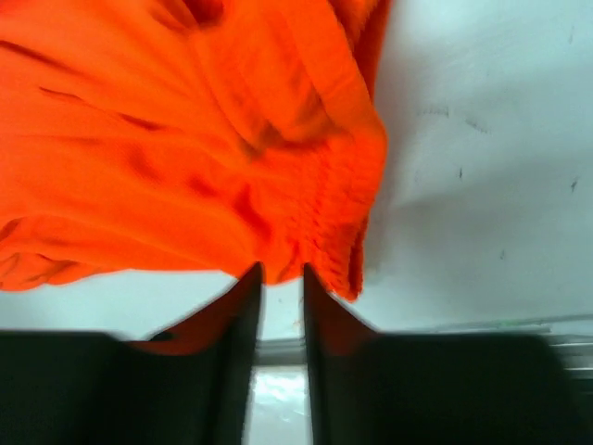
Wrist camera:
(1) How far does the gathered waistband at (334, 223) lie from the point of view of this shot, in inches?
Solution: ~8 in
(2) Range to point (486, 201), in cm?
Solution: ~19 cm
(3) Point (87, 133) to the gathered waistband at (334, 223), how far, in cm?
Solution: ~17 cm
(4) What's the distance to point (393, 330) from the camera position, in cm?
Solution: ~26 cm
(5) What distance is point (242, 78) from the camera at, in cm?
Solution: ~17 cm
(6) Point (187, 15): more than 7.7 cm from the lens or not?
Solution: yes
